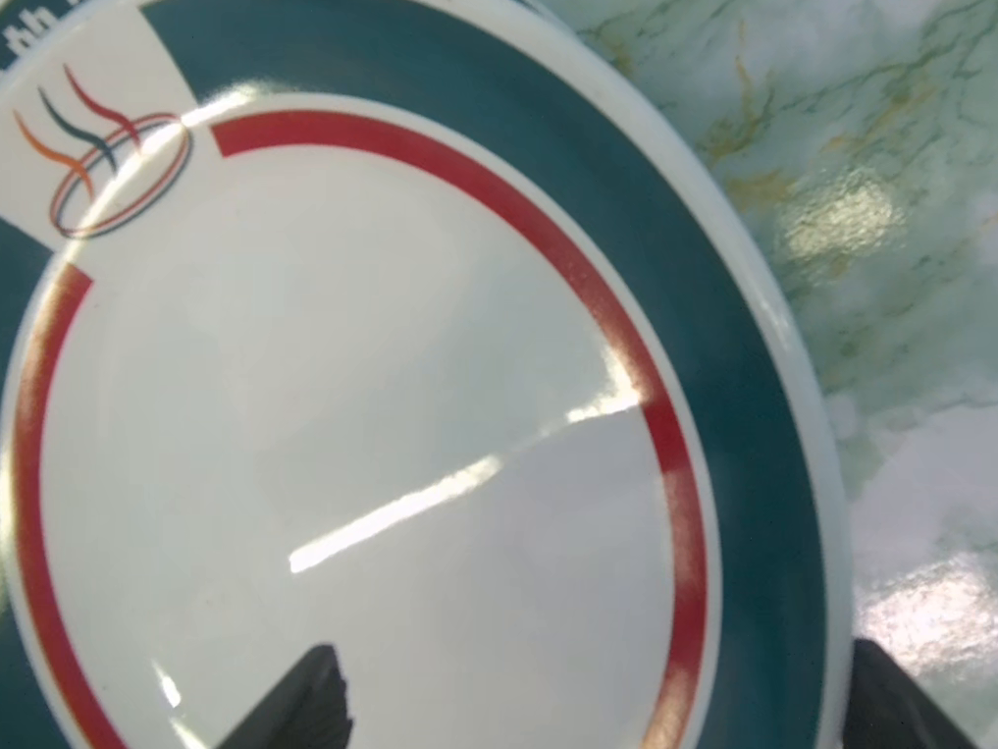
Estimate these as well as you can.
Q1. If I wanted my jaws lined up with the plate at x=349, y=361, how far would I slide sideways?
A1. Left 45 millimeters.

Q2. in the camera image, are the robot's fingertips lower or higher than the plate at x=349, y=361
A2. Lower.

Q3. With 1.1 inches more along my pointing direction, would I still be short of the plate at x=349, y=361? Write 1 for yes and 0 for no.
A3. 1

